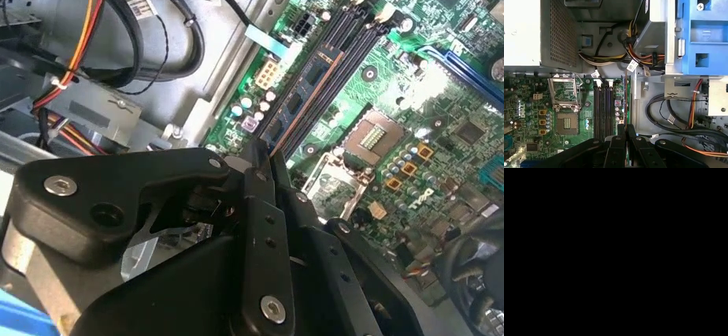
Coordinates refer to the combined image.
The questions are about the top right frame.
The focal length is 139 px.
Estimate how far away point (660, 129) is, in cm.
27.9
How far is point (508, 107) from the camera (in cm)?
25.9
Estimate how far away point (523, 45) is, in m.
0.114
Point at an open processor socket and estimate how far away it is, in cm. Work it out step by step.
Location: (567, 122)
Endpoints: (556, 123), (577, 123)
Apparent size = 577 − 556 = 21 px
True size ≈ 3.9 cm
Depth = focal length × true size / apparent size = 139 × 3.9 / 21 = 25.8 cm
